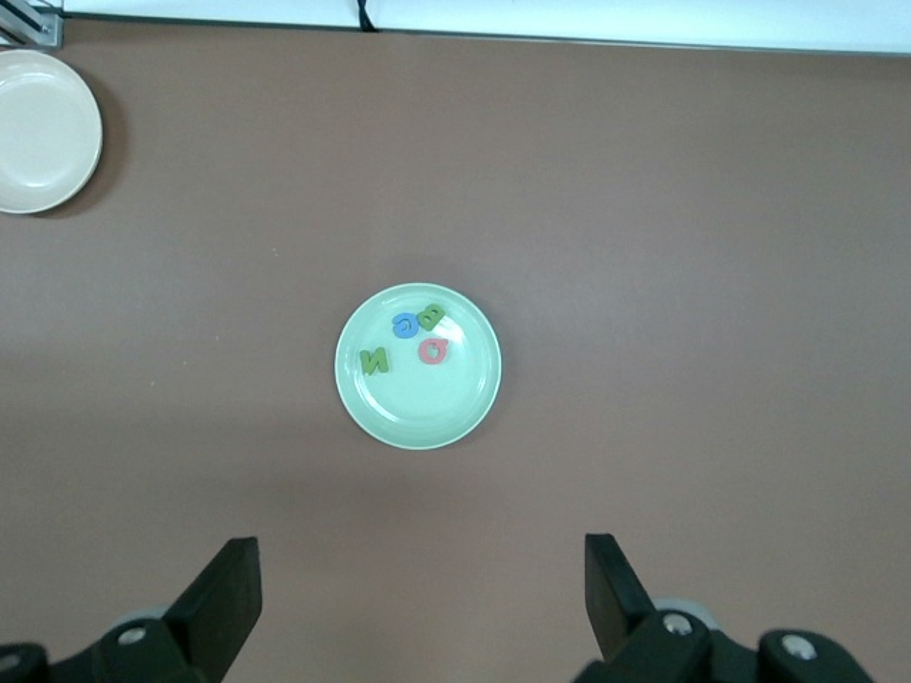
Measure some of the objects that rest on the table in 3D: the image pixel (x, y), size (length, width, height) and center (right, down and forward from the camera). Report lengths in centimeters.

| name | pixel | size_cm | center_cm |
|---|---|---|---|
| mint green plate | [417, 366] | [19.4, 19.2, 1.8] | [-4.5, 3.0, 67.1] |

